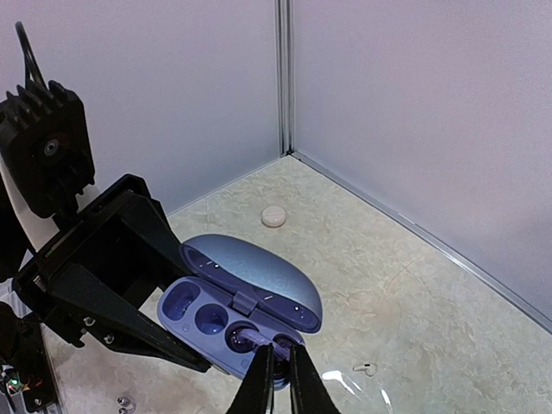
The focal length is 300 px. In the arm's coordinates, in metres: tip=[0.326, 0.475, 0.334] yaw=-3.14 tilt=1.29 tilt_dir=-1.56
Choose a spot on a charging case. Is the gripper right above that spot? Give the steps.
Charging case: pixel (282, 292)
Spot straight below the gripper: (280, 359)
Gap right in the image ≈ 0.002 m
Gap up in the image ≈ 0.018 m
Image right, in the arm's axes = (cos(yaw), sin(yaw)) = (cos(-3.14), sin(-3.14)) = (-1.000, -0.002)
Image up, in the arm's axes = (-sin(yaw), cos(yaw)) = (0.002, -1.000)
Move = gap right * image right + gap up * image up = 0.002 * (-1.000, -0.002) + 0.018 * (0.002, -1.000) = (-0.002, -0.018) m
New position = tip + move = (0.326, 0.475) + (-0.002, -0.018) = (0.324, 0.457) m
Distance to move = sqrt((-0.002)^2 + (-0.018)^2) = 0.018 m
Lined up (within 0.02 m)? 0.018 < 0.02, so yes
